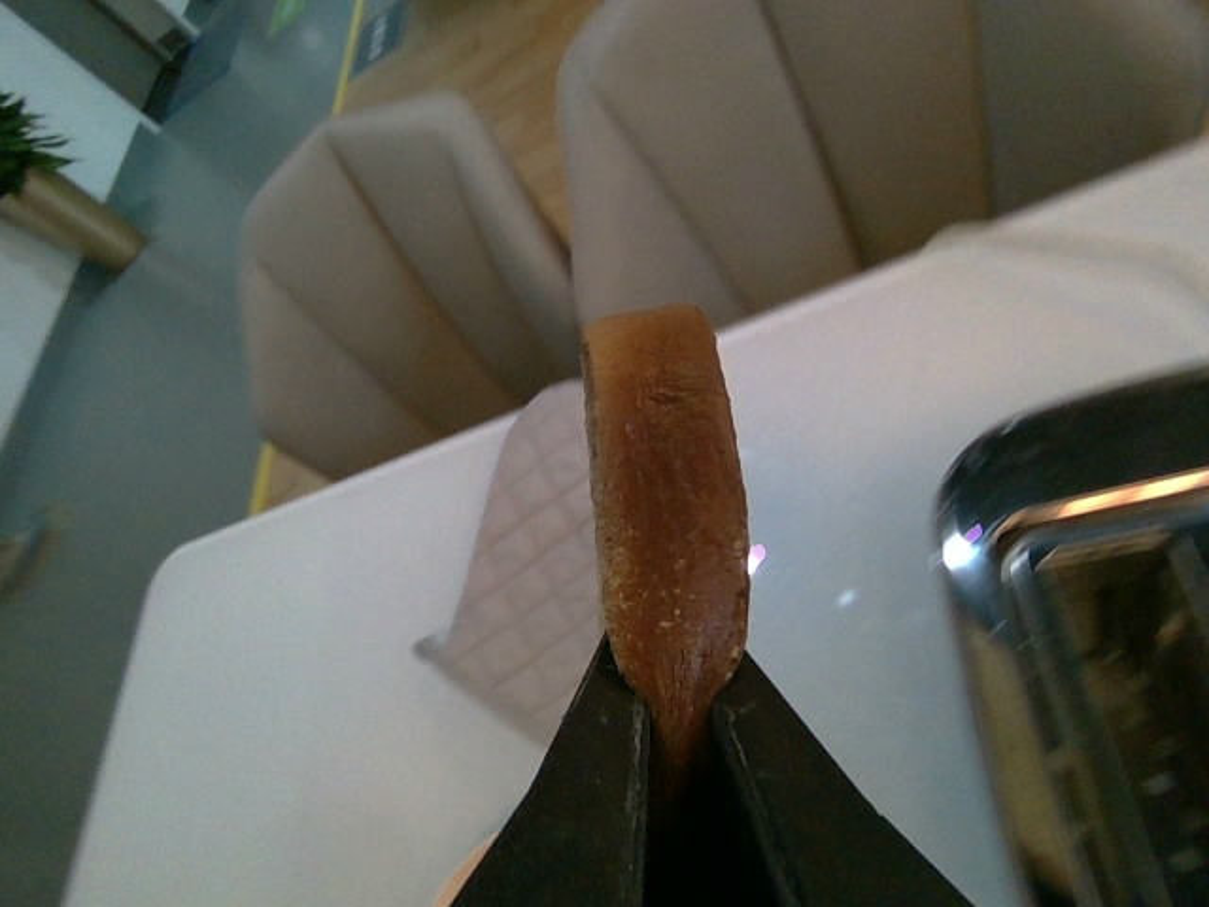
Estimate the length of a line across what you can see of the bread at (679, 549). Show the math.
True span ≈ 1.7 cm
Edge pixels: (599, 557), (746, 543)
Apparent span = √((746 - 599)² + (557 - 543)²) = 148 px
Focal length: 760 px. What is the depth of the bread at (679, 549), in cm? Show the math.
Distance = focal length · true span / apparent span = 760 · 1.7 / 148 = 8.7 cm
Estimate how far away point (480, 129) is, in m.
0.689
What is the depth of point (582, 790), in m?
0.066
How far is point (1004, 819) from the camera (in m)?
0.219
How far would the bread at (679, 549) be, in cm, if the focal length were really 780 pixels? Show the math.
Distance = focal length · true span / apparent span = 780 · 1.7 / 148 = 9.0 cm
